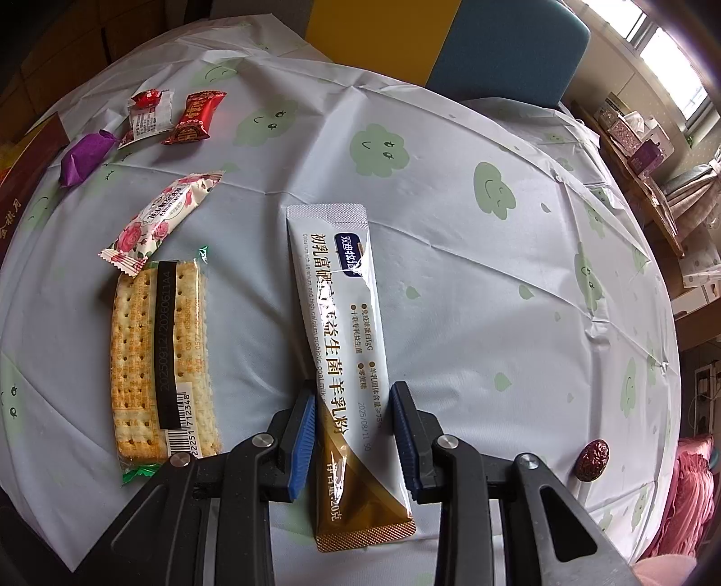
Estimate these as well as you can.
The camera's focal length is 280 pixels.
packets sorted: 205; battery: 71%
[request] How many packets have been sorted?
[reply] 205 packets have been sorted.
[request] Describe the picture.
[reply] A black gripper closes around a white and gold stick packet on a pale tablecloth with green cloud faces, with a pack of crackers, small wrapped sweets and a dark red wrinkled date-like fruit nearby.
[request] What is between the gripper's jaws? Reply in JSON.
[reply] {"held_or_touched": "white and gold stick packet"}
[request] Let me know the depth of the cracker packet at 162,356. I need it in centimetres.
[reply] 9
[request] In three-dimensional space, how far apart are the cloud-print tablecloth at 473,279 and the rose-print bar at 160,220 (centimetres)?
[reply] 18
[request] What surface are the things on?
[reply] A cloth-covered table
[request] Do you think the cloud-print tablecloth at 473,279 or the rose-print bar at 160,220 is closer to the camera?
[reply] rose-print bar
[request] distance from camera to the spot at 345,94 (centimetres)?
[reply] 19
